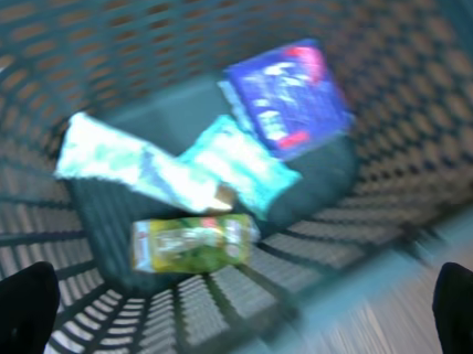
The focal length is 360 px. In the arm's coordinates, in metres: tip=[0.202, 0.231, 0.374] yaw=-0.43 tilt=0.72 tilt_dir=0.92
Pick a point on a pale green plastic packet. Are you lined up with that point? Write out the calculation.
Pale green plastic packet: at (228, 151)
Going straight down, the gripper lands at: (185, 253)
Gap right in the picture ≈ 0.049 m
Gap up in the picture ≈ 0.127 m
Picture right, in the arm's axes = (cos(yaw), sin(yaw)) = (cos(-0.43), sin(-0.43)) = (0.909, -0.417)
Picture up, in the arm's axes = (-sin(yaw), cos(yaw)) = (0.417, 0.909)
Move = gap right × picture right + gap up × picture up = 0.049 × (0.909, -0.417) + 0.127 × (0.417, 0.909) = (0.098, 0.095) m
Target = tip + move = (0.202, 0.231) + (0.098, 0.095) = (0.300, 0.326) m
Length of the move = √(0.098² + 0.095²) = 0.136 m
Lined up (within 0.02 m)? 0.136 ≥ 0.02, so no
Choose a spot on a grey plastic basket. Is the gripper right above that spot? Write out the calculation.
Grey plastic basket: at (31, 40)
Going straight down, the gripper lands at: (185, 253)
Gap right in the picture ≈ -0.135 m
Gap up in the picture ≈ 0.167 m
Picture right, in the arm's axes = (cos(yaw), sin(yaw)) = (cos(-0.43), sin(-0.43)) = (0.909, -0.417)
Picture up, in the arm's axes = (-sin(yaw), cos(yaw)) = (0.417, 0.909)
Move = gap right × picture right + gap up × picture up = -0.135 × (0.909, -0.417) + 0.167 × (0.417, 0.909) = (-0.053, 0.208) m
Target = tip + move = (0.202, 0.231) + (-0.053, 0.208) = (0.149, 0.439) m
Length of the move = √((-0.053)² + 0.208²) = 0.215 m
Lined up (within 0.02 m)? 0.215 ≥ 0.02, so no
